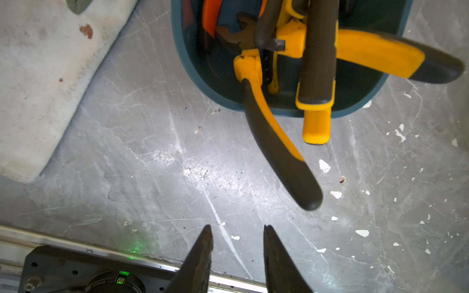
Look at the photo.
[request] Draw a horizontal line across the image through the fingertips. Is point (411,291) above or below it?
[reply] Point (411,291) appears below the fingertips in the image.
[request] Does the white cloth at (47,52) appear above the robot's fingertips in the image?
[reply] Yes.
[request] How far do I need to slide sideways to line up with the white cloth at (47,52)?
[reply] Probably 16.2 cm to the left.
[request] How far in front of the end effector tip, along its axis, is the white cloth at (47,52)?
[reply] 9.5 cm more.
